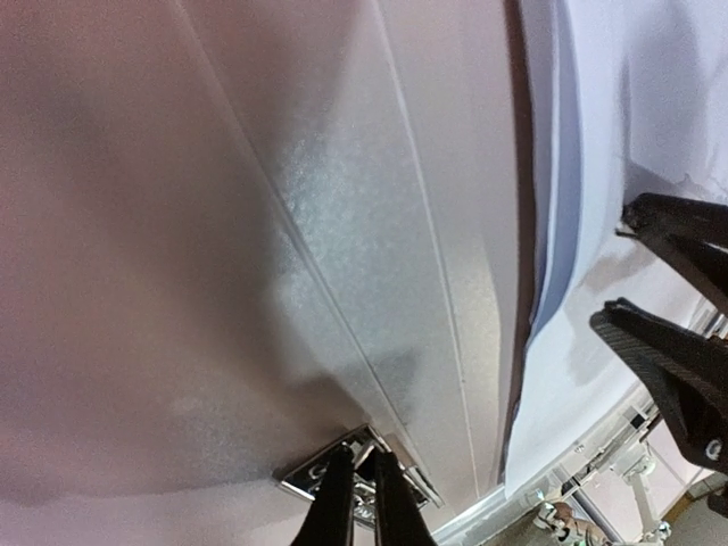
In this photo, of the surface at column 546, row 334 and the surface at column 622, row 325, the more distant one is the surface at column 546, row 334.
Along the camera's viewing axis, the surface at column 618, row 338 is 0.08 m out.
The distance from the camera to the surface at column 452, row 316 is 0.07 m.
